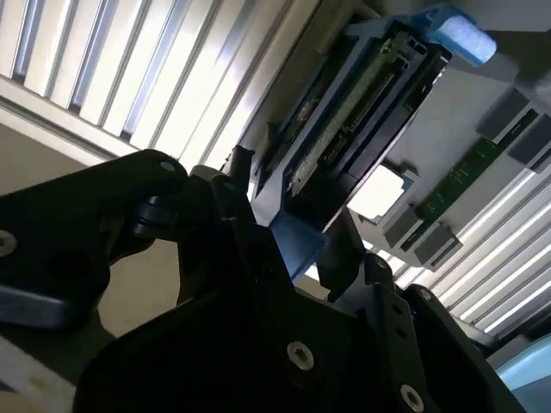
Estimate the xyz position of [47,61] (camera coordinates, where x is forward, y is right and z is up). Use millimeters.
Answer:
(241, -162, 103)

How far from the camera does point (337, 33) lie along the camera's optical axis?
20.5 cm

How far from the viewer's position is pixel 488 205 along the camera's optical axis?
297mm

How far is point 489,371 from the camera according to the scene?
0.293ft

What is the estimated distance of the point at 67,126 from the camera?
0.870 feet

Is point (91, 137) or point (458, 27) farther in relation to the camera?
point (91, 137)

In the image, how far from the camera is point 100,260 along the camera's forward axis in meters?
0.068

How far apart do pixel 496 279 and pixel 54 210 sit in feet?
1.271

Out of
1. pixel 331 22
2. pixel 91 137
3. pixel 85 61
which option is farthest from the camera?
pixel 91 137

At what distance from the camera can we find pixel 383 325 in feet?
0.275

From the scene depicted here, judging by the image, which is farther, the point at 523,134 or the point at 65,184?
the point at 523,134

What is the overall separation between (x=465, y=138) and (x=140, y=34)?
0.812ft

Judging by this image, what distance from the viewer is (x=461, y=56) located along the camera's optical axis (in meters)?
0.092

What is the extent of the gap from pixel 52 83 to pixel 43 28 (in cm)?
3.6

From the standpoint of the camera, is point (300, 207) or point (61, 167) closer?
point (300, 207)

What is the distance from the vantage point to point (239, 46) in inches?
9.19

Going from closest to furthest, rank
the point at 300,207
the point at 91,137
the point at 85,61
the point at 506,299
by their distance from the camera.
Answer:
1. the point at 300,207
2. the point at 85,61
3. the point at 91,137
4. the point at 506,299

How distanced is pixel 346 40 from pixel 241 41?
0.082 meters

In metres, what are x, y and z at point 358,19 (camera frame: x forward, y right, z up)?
(0.213, 0.053, 0.117)

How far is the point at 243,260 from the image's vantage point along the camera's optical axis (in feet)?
0.269

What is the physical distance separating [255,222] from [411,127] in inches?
7.67

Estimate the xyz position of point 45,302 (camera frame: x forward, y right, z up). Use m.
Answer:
(0.058, -0.039, -0.017)

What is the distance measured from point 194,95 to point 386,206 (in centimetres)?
17.2
